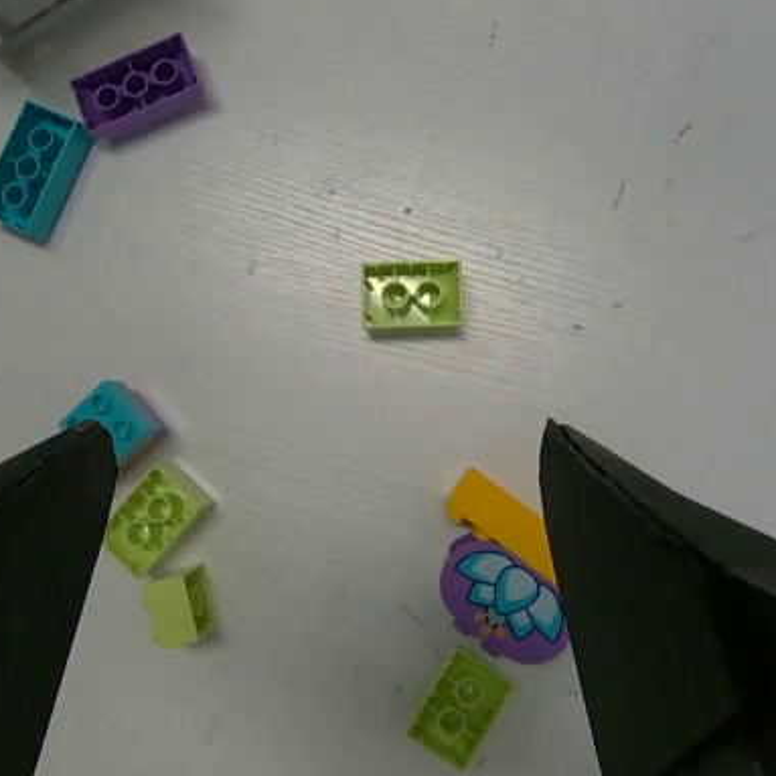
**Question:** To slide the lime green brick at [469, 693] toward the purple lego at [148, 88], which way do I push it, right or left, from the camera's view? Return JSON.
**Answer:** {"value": "left"}

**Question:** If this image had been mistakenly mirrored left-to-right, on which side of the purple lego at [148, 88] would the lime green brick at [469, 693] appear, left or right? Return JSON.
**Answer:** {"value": "left"}

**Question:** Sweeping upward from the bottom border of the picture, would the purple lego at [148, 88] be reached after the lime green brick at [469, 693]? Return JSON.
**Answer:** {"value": "yes"}

